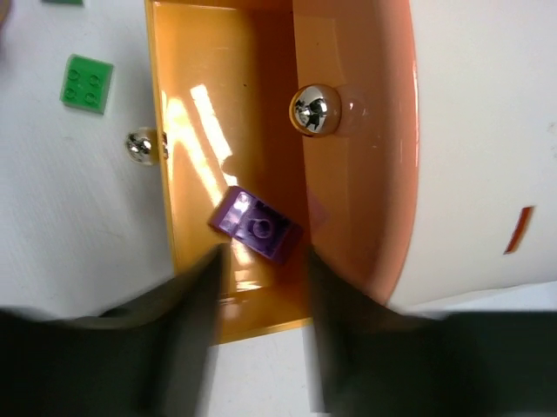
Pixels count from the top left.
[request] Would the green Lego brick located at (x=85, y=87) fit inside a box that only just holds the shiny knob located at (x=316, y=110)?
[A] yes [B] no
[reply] [B]
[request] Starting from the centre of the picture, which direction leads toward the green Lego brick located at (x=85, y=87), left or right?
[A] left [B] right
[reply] [A]
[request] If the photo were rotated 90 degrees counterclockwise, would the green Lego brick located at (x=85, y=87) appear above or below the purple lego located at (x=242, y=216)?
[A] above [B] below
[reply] [B]
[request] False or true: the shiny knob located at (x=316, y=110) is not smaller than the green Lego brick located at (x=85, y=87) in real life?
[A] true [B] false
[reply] [B]
